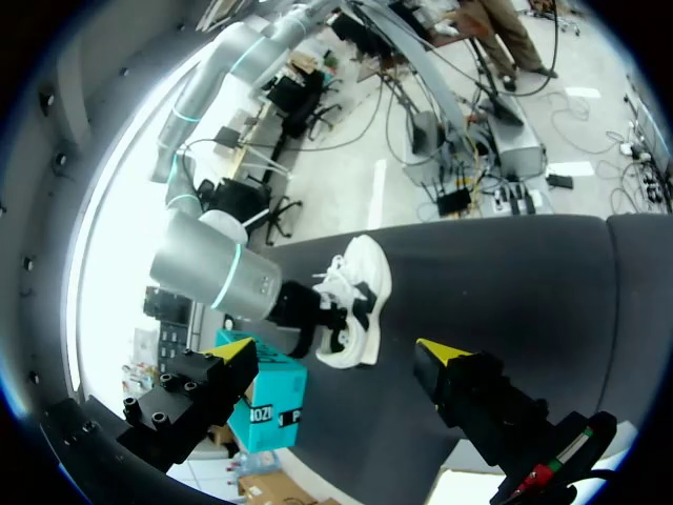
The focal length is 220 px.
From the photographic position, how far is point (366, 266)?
46.0cm

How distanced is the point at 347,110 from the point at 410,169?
6.653 feet

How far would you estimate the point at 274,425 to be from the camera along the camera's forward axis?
462 millimetres

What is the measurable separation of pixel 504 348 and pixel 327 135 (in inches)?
114.43

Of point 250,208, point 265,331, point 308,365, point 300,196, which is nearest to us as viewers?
point 308,365

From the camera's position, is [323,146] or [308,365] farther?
[323,146]

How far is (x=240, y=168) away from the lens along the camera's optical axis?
2487 mm

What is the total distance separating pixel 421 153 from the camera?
3.334ft

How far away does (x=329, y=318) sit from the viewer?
0.37 metres

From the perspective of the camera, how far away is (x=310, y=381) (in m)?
0.54

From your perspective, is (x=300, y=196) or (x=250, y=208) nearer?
(x=250, y=208)

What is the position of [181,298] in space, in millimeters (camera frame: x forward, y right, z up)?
(2144, -1853, -475)

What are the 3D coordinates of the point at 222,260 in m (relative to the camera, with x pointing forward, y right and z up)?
(0.241, -0.137, -0.002)

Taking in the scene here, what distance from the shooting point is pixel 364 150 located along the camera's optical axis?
1.94 m

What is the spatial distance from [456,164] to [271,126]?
11.991 feet

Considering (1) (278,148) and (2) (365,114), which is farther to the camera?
(1) (278,148)

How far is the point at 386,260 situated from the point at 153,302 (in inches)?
105.26

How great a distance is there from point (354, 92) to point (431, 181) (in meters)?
2.42

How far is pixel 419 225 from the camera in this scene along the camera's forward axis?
455 mm

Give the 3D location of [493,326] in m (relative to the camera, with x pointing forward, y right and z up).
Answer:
(0.289, 0.259, -0.113)

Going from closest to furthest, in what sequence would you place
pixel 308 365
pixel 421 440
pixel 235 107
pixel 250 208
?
pixel 421 440 < pixel 308 365 < pixel 250 208 < pixel 235 107

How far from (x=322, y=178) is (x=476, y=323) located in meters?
2.25

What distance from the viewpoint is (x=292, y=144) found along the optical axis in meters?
3.29
